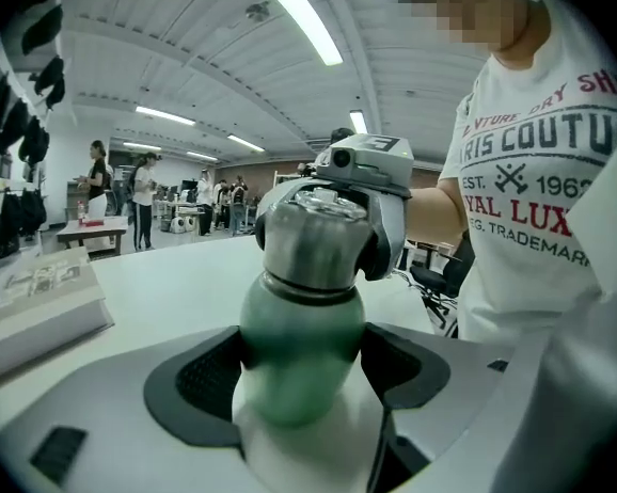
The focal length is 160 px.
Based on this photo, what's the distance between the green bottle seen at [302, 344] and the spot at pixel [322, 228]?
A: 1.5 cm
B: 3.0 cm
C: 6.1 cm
C
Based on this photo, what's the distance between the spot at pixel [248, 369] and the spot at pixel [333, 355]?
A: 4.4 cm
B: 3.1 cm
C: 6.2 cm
C
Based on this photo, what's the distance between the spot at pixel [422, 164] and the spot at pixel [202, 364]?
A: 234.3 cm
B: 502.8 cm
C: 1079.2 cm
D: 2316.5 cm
B
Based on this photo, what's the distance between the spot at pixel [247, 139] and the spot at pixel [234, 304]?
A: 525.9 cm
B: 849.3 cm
A
